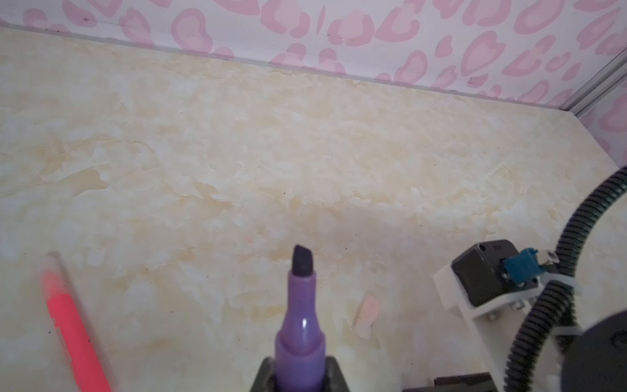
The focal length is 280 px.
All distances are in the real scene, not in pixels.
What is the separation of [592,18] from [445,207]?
1.454 feet

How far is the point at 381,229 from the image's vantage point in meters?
0.327

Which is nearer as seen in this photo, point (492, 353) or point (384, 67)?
point (492, 353)

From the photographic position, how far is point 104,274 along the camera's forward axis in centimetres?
22.1

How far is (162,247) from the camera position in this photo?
0.247 metres

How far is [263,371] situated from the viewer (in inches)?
2.91

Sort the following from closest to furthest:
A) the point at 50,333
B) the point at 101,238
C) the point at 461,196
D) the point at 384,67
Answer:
the point at 50,333 → the point at 101,238 → the point at 461,196 → the point at 384,67

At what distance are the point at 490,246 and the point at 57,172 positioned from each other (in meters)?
0.372

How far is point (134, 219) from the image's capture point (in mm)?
254

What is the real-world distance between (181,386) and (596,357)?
23.2 cm

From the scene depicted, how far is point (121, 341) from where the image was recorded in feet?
0.654

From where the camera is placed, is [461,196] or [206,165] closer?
[206,165]

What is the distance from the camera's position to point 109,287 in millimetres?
217

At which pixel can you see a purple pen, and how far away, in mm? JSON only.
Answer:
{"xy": [300, 310], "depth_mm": 67}

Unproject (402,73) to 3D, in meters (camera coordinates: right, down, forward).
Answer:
(0.163, -0.209, 0.539)

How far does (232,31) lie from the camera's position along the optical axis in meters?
0.431

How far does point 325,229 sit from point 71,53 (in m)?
0.388

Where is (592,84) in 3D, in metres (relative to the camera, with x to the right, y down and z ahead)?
(0.570, -0.211, 0.619)
